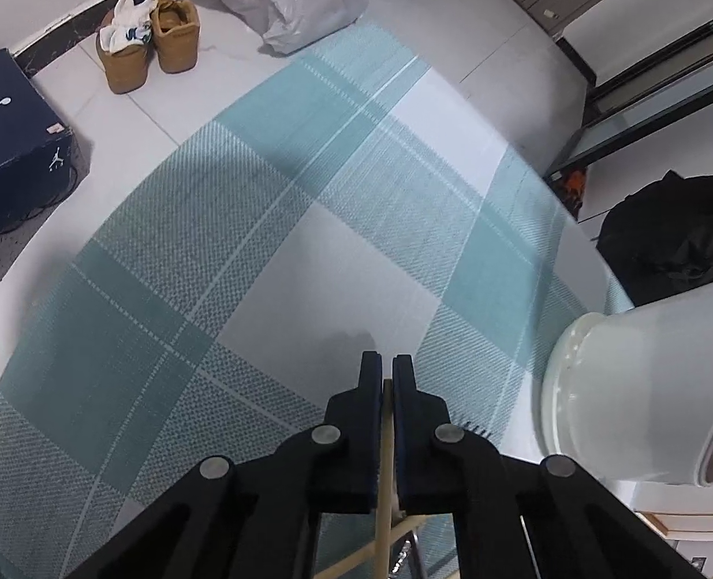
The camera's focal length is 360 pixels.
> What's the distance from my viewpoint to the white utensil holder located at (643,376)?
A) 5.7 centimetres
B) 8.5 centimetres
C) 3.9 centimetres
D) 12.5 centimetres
D
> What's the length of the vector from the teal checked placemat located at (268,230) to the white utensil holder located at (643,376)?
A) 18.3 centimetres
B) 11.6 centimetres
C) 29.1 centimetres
A
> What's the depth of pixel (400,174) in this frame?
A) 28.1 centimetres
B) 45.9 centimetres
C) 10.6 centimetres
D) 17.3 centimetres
D
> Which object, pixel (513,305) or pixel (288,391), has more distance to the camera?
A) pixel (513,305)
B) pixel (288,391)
A
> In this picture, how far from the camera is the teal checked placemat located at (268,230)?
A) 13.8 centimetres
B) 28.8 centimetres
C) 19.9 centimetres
A
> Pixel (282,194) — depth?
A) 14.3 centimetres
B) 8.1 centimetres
A
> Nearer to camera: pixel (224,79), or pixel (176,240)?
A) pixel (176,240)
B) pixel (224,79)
A
